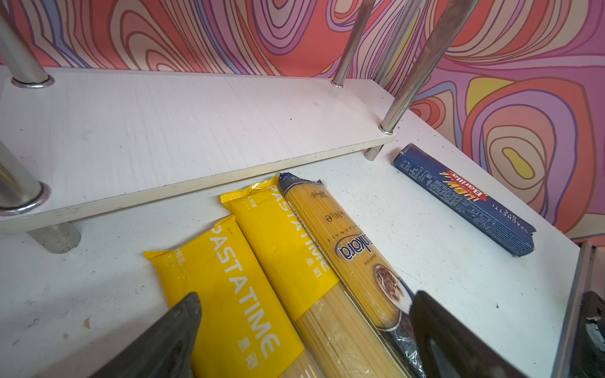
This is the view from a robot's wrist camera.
Prompt: To tow the wide pasta box located at [480, 209] closer to the centre of the photo, which side of it should the rope be tied to, right or left?
Response: Left

Prompt: If an object at the centre and the wide pasta box located at [480, 209] were listed from left to right, would the wide pasta box located at [480, 209] be listed before or after the centre object?
Response: After

